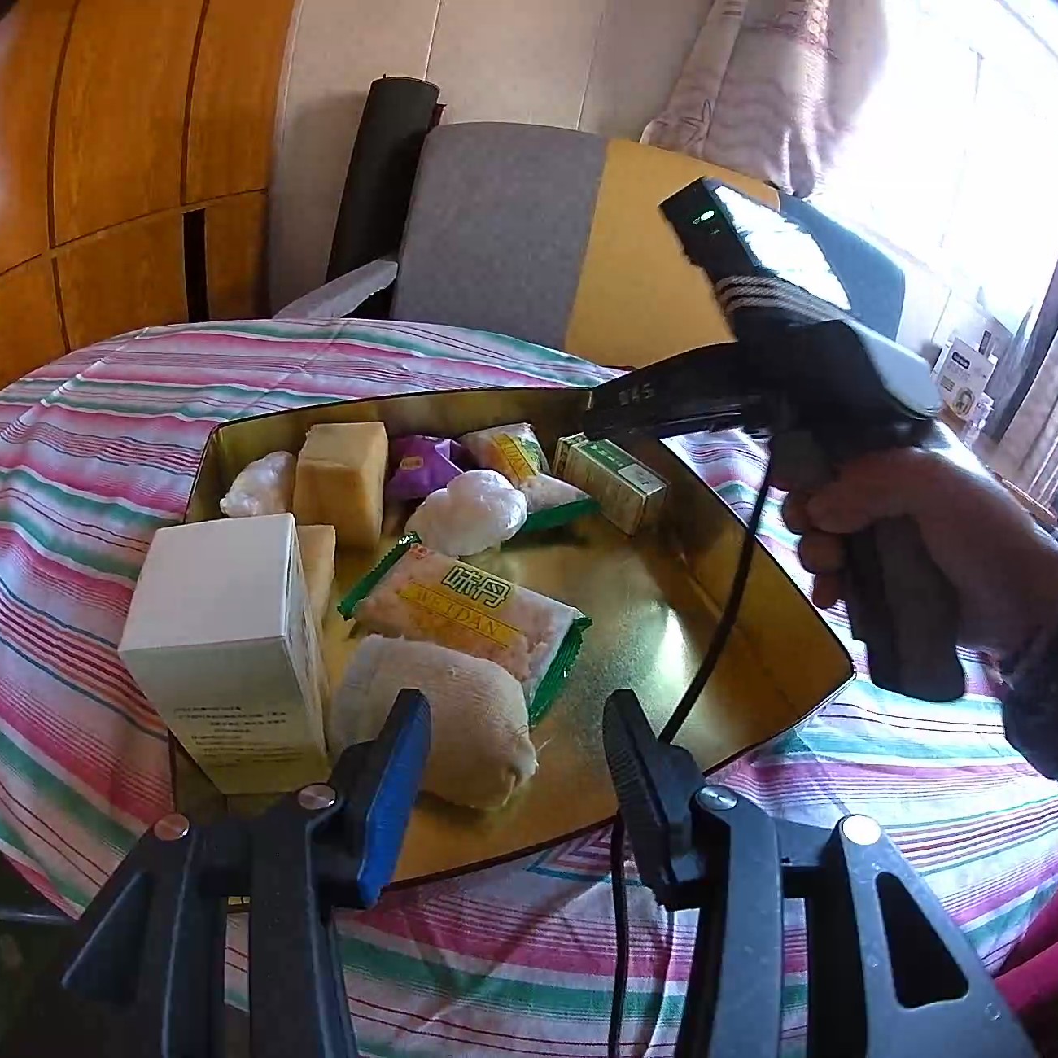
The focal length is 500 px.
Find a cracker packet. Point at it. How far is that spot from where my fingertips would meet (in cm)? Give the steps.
Where the fingertips would meet: at (514, 699), depth ≈ 13.1 cm
Cracker packet: at (420, 592), depth ≈ 23.3 cm
Forward = object depth - fingertip depth = 23.3 - 13.1 = 10.2 cm
Right of the fingertips ≈ -4.5 cm
Down from the fingertips ≈ -2.3 cm
Total distance = √(forward² + right² + down²) = √(10.2² + (-4.5)² + (-2.3)²) = 11.4 cm
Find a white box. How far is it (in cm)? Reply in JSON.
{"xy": [216, 644], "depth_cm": 10.8}
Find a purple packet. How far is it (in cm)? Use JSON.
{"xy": [425, 465], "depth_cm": 29.3}
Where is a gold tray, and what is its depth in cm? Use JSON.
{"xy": [655, 589], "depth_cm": 28.8}
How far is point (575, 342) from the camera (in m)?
0.945
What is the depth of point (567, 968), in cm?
14.0
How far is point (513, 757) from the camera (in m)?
0.164
